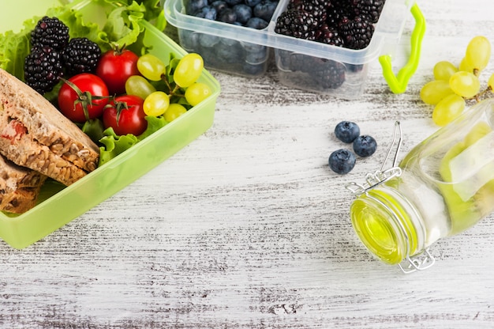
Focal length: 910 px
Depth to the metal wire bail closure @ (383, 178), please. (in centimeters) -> 53.7 cm.
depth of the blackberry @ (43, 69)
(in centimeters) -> 56.2 cm.
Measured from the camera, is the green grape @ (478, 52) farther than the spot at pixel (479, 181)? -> Yes.
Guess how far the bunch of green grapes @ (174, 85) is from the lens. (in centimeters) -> 58.7 cm.
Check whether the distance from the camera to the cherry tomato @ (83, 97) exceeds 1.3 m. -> No.
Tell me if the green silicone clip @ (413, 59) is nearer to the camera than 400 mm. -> No.
